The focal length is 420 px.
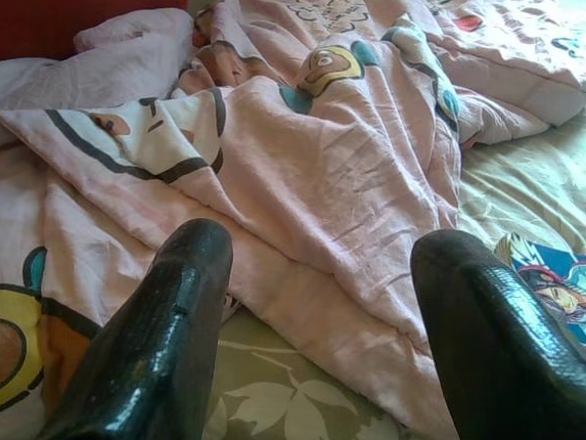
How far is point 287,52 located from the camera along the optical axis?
1.718ft

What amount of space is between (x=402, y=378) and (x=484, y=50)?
1.354 ft

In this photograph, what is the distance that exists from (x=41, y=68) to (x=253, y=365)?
0.350m

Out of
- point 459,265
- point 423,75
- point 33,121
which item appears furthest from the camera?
point 423,75

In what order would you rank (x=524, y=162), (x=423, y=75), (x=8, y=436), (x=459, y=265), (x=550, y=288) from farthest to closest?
(x=524, y=162) → (x=423, y=75) → (x=550, y=288) → (x=8, y=436) → (x=459, y=265)

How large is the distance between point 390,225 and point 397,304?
2.31 inches

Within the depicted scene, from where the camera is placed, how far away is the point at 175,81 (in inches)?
17.59

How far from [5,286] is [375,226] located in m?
0.238

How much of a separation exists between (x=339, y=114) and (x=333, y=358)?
18.4 centimetres

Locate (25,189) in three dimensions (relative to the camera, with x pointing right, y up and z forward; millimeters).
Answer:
(-182, 20, 280)

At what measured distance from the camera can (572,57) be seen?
638 millimetres

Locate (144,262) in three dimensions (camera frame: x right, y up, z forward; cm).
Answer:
(-9.9, -2.9, 27.6)

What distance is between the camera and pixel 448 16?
0.741m

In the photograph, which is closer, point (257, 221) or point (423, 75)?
point (257, 221)

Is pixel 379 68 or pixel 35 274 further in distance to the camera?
pixel 379 68

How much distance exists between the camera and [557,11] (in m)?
0.780

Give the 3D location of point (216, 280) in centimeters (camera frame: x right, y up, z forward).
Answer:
(-1.6, -1.3, 8.7)

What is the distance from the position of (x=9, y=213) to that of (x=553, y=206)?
0.485 meters

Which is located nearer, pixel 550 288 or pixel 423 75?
pixel 550 288

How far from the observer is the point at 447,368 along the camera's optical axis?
0.276 feet

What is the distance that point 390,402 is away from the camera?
0.263 m

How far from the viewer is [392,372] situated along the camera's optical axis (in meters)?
0.266

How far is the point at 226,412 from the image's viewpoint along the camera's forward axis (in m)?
0.279
